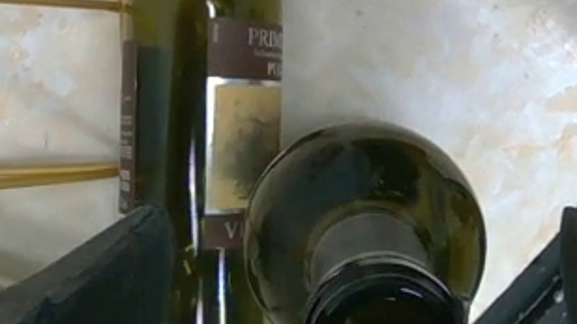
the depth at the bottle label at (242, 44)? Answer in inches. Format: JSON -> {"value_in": 14.0}
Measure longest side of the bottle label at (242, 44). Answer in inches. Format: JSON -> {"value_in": 3.9}
